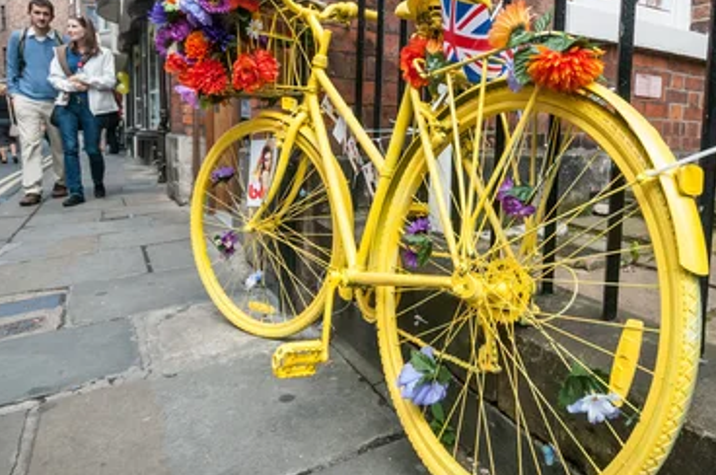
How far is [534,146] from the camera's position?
1.09 m

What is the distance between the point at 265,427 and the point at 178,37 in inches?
52.4

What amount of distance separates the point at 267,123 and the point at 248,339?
0.79m

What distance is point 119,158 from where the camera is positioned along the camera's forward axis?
12.7 metres

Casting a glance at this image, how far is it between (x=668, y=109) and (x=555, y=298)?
241 centimetres

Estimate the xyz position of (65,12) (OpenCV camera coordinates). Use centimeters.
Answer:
(-1900, -1481, 3694)

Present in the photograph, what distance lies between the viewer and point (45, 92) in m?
5.04

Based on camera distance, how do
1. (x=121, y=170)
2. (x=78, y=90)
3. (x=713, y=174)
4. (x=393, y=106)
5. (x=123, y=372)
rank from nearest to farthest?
(x=713, y=174) → (x=123, y=372) → (x=393, y=106) → (x=78, y=90) → (x=121, y=170)

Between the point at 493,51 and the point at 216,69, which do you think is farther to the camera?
the point at 216,69

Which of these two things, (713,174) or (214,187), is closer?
(713,174)

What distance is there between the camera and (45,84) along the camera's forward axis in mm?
5007

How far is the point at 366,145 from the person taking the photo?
145 centimetres

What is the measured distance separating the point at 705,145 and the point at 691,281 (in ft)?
1.24

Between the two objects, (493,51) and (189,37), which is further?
(189,37)

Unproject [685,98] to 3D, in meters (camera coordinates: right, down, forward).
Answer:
(2.01, -0.85, 3.13)

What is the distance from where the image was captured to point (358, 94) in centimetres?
210

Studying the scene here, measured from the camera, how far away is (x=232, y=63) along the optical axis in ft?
6.50

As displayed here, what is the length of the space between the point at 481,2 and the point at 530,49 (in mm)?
272

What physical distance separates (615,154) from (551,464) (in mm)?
613

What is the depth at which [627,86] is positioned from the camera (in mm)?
1076

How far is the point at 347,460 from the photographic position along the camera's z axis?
1.37m

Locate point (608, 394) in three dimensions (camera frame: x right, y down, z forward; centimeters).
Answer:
(39, 24, 85)

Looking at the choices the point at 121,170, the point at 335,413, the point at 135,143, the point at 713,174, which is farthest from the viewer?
the point at 135,143
